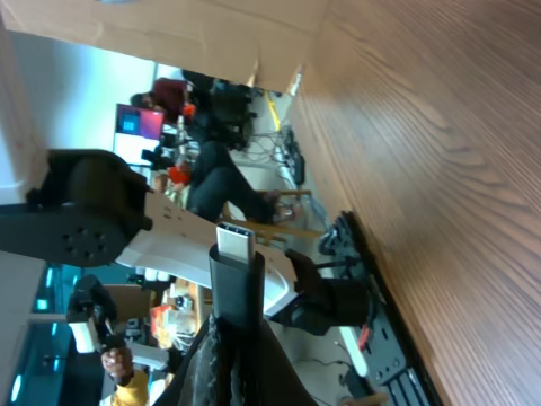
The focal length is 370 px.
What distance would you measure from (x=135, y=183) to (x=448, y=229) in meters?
0.343

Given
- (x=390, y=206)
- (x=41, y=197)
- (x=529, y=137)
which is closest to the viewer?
(x=41, y=197)

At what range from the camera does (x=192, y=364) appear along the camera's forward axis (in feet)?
0.224

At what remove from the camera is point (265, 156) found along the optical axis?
337.8 cm

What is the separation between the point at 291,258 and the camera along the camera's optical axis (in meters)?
0.439

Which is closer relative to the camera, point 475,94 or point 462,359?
point 462,359

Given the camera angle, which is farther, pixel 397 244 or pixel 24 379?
pixel 24 379

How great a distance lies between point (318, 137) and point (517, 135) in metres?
0.413

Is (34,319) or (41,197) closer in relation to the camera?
(41,197)

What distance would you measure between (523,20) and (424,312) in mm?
327

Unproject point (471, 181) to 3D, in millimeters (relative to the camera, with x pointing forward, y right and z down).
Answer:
(408, 217, -24)

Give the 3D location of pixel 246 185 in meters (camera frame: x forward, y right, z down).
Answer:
(1.995, -0.135, -0.095)

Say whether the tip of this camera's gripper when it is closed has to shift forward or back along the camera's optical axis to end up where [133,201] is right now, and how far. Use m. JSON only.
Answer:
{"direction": "forward", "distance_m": 0.210}

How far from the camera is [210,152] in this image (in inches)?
79.37

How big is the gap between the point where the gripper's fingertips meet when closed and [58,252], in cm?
24.9

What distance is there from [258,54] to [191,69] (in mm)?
154

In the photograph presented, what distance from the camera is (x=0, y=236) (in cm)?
26.1

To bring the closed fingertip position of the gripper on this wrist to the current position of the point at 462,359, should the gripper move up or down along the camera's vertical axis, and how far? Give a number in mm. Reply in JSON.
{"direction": "down", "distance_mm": 127}

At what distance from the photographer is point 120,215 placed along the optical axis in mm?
280

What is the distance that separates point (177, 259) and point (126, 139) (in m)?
2.910

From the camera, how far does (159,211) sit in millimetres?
325

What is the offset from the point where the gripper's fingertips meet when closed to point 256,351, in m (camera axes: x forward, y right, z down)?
(-0.021, 0.004, -0.005)

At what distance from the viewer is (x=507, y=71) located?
0.387m

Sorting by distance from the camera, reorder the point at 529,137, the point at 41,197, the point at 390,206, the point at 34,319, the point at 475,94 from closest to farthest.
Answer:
the point at 41,197
the point at 529,137
the point at 475,94
the point at 390,206
the point at 34,319

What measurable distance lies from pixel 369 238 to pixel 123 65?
3717 millimetres

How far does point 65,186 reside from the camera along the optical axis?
28.6 centimetres

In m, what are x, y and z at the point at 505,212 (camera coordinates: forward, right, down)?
(0.369, 0.228, 0.009)
